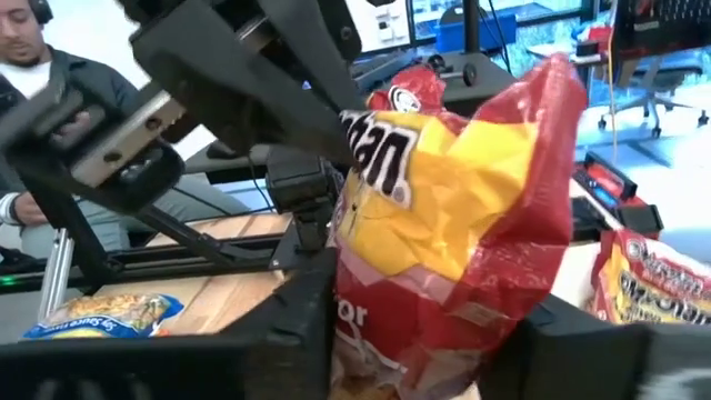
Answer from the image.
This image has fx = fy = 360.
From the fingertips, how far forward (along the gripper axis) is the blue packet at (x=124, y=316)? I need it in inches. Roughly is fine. The approach depth from the fingertips to the blue packet at (x=124, y=316) is about 9 in.
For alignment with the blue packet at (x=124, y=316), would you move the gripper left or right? To line up with the blue packet at (x=124, y=316), the gripper must shift left.
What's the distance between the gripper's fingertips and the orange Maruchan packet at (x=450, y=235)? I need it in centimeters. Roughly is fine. The gap from the gripper tips to the orange Maruchan packet at (x=450, y=235) is around 5 cm.
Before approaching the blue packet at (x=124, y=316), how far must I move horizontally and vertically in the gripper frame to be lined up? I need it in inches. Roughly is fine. Aligning the claw with the blue packet at (x=124, y=316) in gripper coordinates takes 11 in to the left and 8 in down.
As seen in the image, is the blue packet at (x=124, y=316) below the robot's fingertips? Yes.
